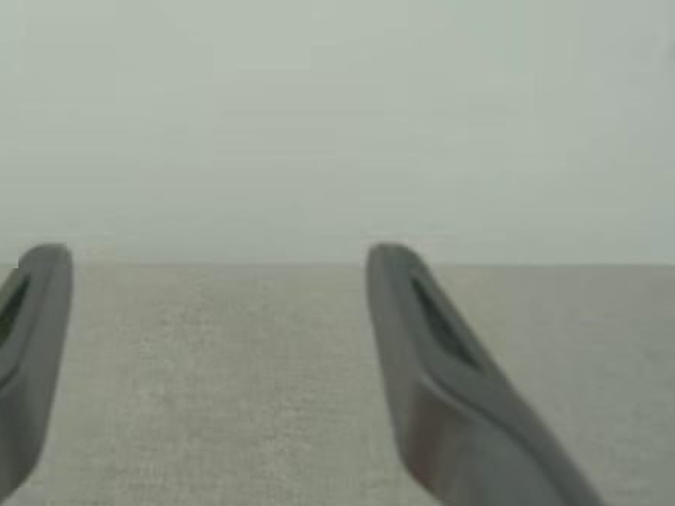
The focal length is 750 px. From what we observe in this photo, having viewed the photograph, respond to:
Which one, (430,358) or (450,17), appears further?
(450,17)

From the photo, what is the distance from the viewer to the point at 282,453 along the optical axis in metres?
0.329

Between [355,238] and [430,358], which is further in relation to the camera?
[355,238]

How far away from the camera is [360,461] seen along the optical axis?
33.0 cm

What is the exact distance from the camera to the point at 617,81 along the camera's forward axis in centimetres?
65.9

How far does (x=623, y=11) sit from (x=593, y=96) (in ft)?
0.232

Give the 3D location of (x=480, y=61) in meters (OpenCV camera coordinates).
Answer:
(0.117, -0.161, 0.647)

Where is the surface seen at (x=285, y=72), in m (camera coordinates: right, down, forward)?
(-0.046, -0.157, 0.642)

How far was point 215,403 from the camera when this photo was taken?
0.357 metres

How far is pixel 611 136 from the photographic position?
0.679 meters

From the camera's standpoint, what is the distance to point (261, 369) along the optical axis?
387mm

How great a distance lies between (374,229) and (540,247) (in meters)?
0.151

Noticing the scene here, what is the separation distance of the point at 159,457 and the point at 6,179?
0.448 metres

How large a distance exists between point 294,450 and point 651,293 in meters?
0.283

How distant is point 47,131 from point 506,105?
40.6 centimetres

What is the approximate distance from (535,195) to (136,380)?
0.442 m

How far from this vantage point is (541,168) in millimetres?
688

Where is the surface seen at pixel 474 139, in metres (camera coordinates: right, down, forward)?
(0.116, -0.100, 0.675)

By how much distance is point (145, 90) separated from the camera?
641mm

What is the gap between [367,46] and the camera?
25.06 inches
